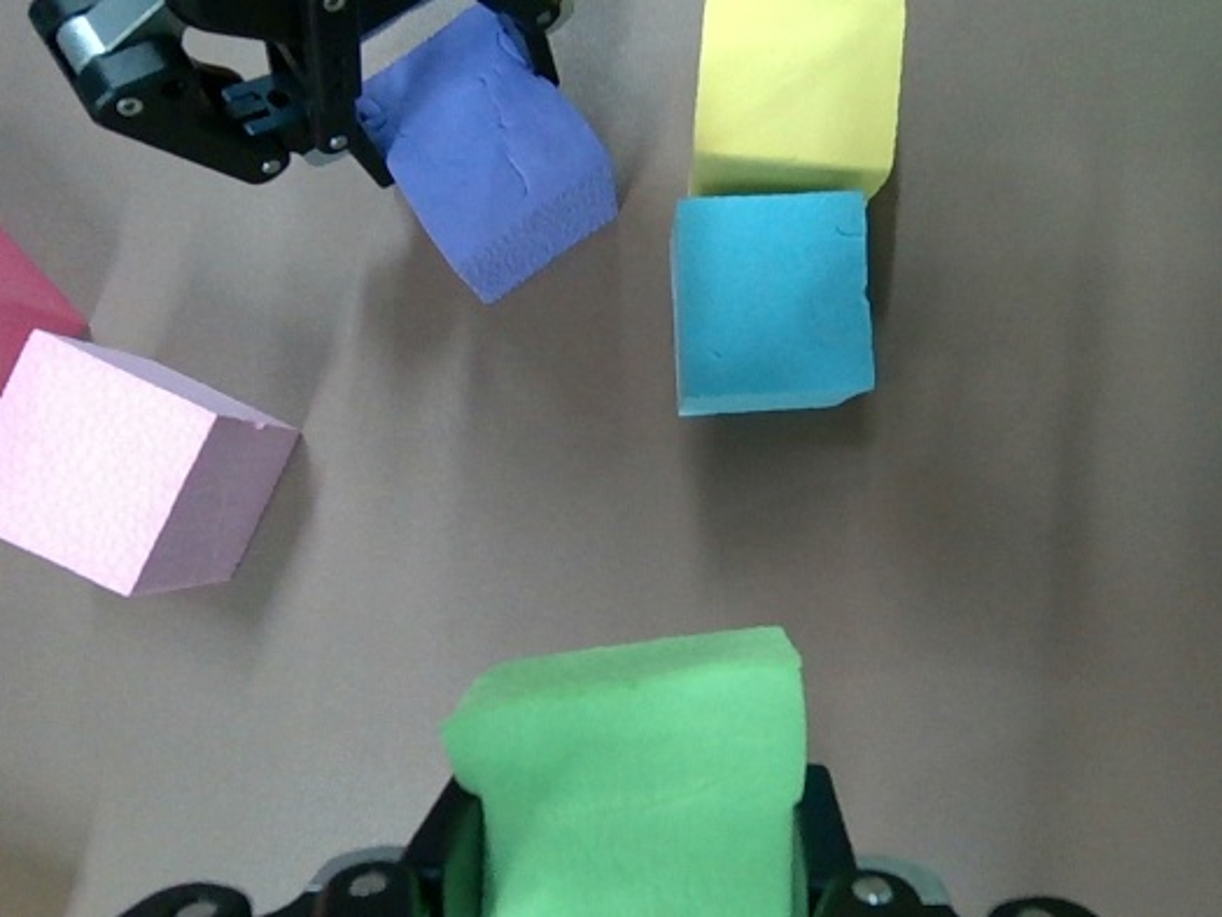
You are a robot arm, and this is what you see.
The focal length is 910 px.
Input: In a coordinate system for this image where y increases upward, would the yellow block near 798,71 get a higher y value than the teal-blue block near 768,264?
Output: yes
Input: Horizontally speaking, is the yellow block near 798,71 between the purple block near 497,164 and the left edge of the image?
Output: no
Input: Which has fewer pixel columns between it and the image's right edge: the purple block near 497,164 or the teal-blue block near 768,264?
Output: the teal-blue block
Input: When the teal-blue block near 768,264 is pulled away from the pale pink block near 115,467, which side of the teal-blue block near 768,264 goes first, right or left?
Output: right
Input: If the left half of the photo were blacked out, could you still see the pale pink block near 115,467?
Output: no
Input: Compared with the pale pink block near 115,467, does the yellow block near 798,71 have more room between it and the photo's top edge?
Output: no
